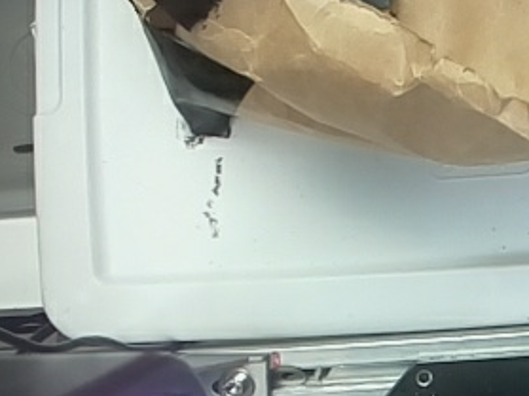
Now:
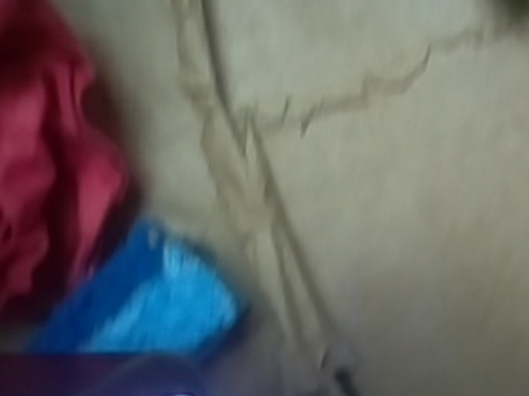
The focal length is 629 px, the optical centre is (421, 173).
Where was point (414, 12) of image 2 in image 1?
out of view
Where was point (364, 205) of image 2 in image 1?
out of view
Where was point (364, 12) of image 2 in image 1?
out of view
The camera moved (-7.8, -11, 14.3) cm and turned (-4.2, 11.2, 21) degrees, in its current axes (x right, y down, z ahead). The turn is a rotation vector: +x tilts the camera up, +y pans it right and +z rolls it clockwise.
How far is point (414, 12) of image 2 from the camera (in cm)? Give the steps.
In image 1: out of view, so can't triangulate
Estimated depth ≈ 13.1 cm
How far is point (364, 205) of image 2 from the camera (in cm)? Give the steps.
In image 1: out of view, so can't triangulate
Estimated depth ≈ 12.8 cm
